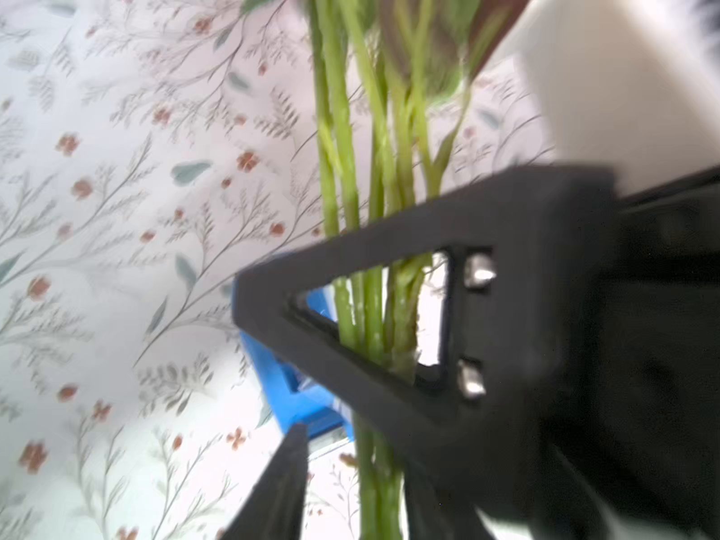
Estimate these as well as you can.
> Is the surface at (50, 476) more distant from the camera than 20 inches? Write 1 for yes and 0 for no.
0
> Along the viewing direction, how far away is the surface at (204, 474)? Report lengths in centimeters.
19.1 centimeters from the camera.
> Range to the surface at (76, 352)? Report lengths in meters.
The surface at (76, 352) sits about 0.202 meters away.
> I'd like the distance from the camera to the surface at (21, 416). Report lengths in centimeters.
I'd estimate 19.4 centimeters.
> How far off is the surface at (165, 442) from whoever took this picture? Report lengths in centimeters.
About 19.4 centimeters from the camera.
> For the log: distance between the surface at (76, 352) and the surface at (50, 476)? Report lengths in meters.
The distance is about 0.070 meters.
